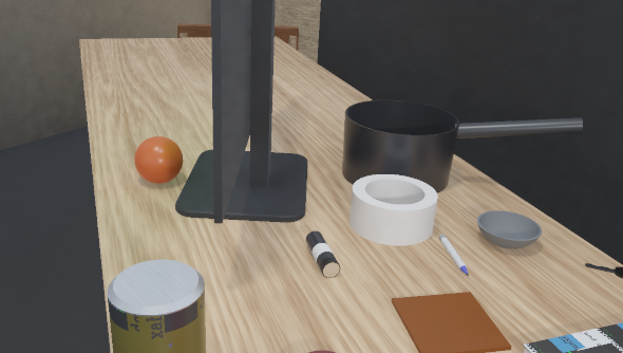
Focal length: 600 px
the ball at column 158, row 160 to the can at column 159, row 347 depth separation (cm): 41.1
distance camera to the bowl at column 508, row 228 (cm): 76.9
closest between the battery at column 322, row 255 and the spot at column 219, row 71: spot at column 219, row 71
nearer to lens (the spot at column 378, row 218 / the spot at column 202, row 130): spot at column 378, row 218
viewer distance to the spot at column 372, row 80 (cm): 162.6
